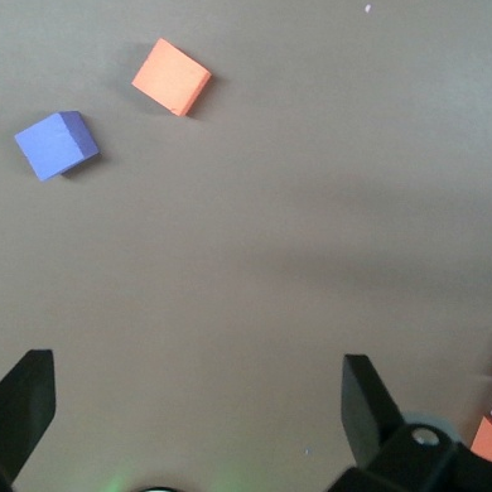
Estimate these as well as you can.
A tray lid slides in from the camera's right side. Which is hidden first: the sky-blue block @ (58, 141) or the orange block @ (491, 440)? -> the orange block
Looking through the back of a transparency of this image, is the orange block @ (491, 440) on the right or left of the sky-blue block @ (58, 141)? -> left
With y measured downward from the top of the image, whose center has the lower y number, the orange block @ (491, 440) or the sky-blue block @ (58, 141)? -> the sky-blue block
